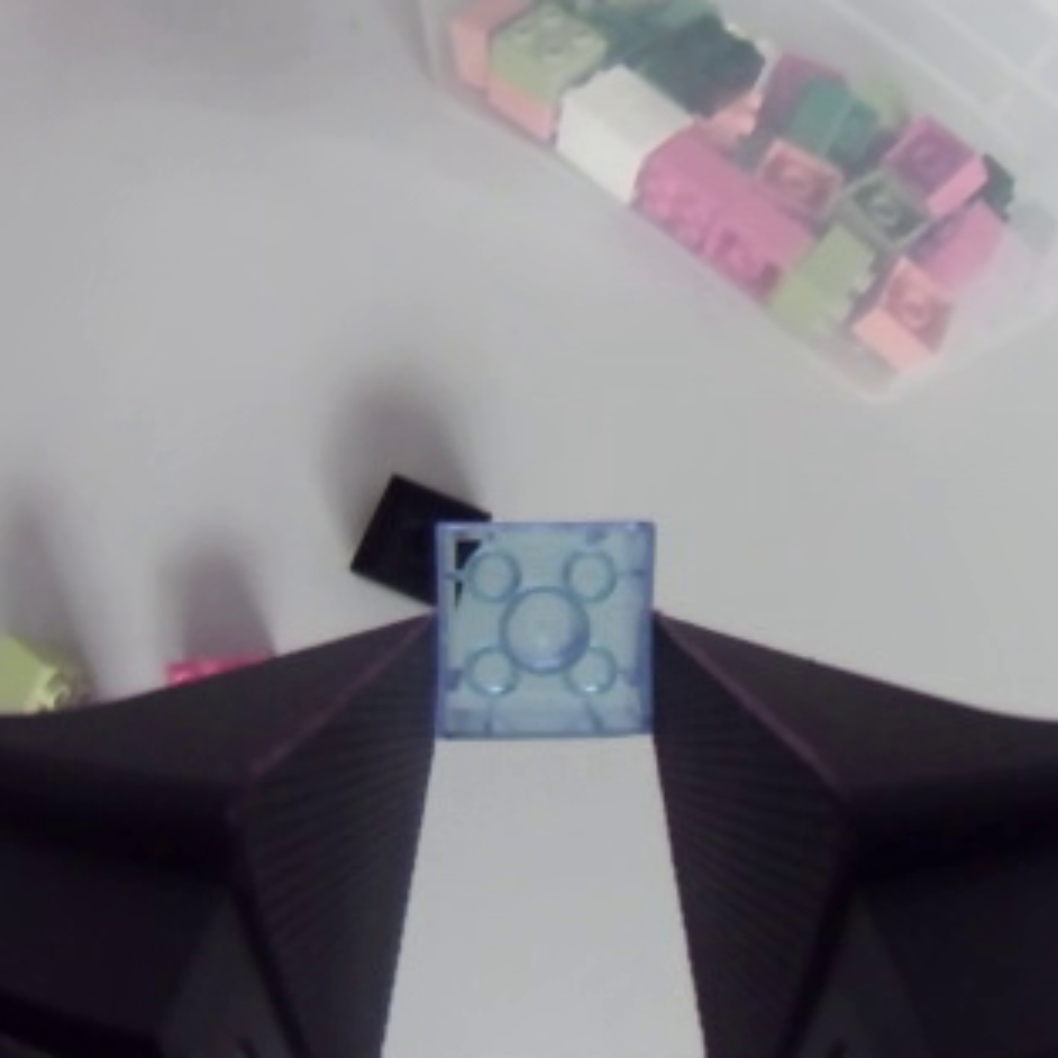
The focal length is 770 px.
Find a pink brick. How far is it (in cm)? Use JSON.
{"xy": [935, 163], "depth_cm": 16.5}
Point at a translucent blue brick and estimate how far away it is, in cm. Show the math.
Location: (544, 584)
Edges: (545, 523), (545, 736)
Size in the image = 736 − 523 = 213 px
Physical size ≈ 2.9 cm
Depth = focal length × physical size ÷ size in the image = 770 × 2.9 ÷ 213 = 10.5 cm
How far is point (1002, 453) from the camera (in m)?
0.273
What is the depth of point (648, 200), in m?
0.278
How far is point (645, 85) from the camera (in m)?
0.224
